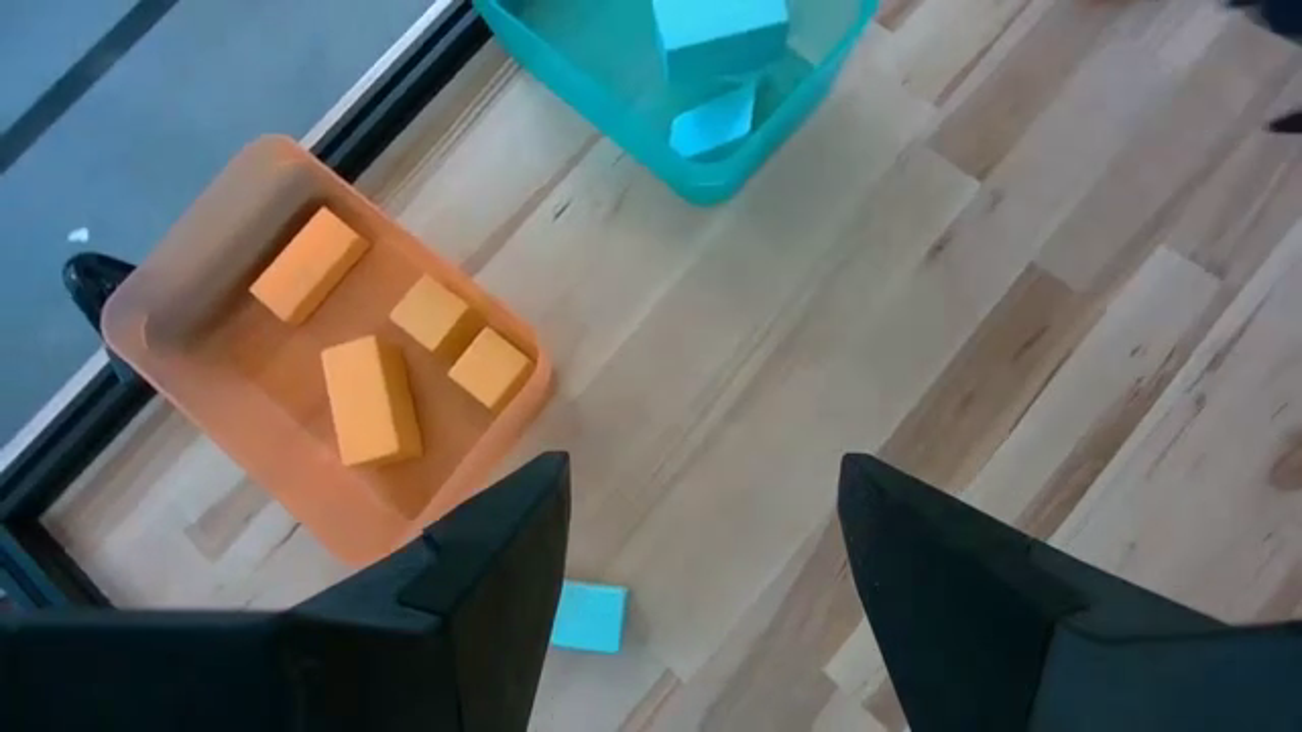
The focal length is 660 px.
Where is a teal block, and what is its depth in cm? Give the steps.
Position in the image: (590, 617)
Edges: (585, 650), (594, 582)
Size in pixels = √((594 - 585)² + (650 - 582)²) = 69 px
True size ≈ 3.1 cm
Distance = focal length · true size / size in pixels = 660 · 3.1 / 69 = 29.7 cm
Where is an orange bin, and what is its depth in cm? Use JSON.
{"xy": [245, 265], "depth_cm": 35.0}
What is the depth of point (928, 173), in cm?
35.0
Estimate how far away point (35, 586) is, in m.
0.336
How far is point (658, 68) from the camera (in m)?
0.370
